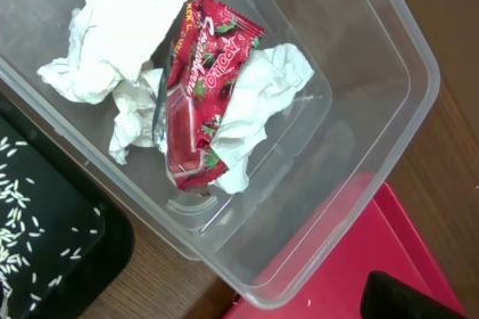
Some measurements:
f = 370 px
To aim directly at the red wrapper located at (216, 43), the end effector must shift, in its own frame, up.
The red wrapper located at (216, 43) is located 18 cm from the end effector's fingertips.
